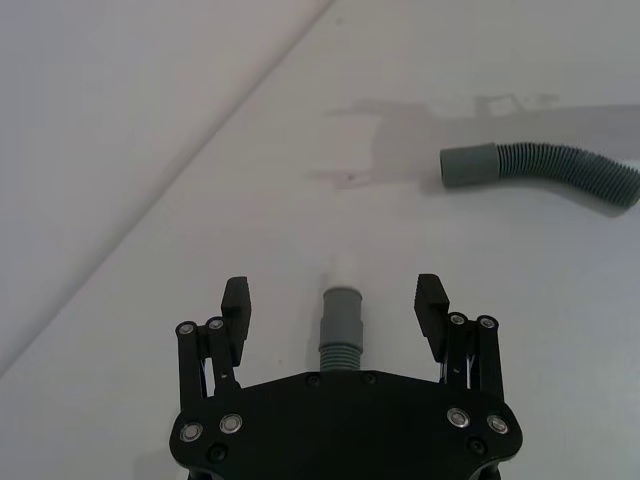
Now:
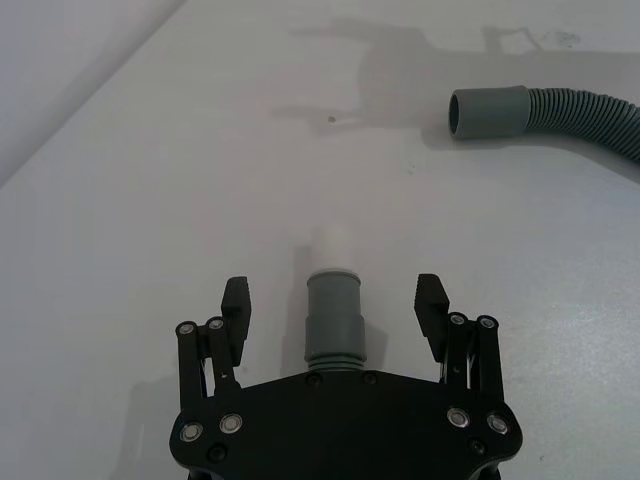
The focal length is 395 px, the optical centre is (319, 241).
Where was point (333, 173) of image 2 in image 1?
[348, 218]
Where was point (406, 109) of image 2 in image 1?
[406, 167]
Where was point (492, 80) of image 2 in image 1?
[480, 138]
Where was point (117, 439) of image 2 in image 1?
hidden
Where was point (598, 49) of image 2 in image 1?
[576, 104]
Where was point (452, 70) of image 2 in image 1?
[446, 134]
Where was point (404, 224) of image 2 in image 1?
[398, 251]
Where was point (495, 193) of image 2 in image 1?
[474, 226]
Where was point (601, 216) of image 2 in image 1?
[565, 239]
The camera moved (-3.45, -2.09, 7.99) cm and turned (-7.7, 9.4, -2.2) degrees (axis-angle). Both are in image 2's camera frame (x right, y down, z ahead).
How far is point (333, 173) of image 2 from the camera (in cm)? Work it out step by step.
Match in image 1: (348, 218)
Lens distortion: small
Corrected for the turn = (348, 218) rotated by (7.7, -9.4, 2.2) degrees = (285, 164)
Shift in x = 285 - 333 = -48 px
Pixels from centre = 285 - 319 = -34 px
Depth = (focal length × move right - pixels from centre × move ahead) / shift = (395 × (-3.45) - (-34) × 7.99) / (-48) = (-1362.75 - (-271.66)) / (-48) = -1091.09 / (-48) = 22.7 cm
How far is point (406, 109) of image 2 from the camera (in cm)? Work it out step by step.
Match in image 1: (406, 167)
Lens distortion: small
Corrected for the turn = (406, 167) rotated by (7.7, -9.4, 2.2) degrees = (345, 115)
Shift in x = 345 - 406 = -61 px
Pixels from centre = 345 - 319 = 26 px
Depth = (focal length × move right - pixels from centre × move ahead) / shift = (395 × (-3.45) - 26 × 7.99) / (-61) = (-1362.75 - 207.74) / (-61) = -1570.49 / (-61) = 25.7 cm
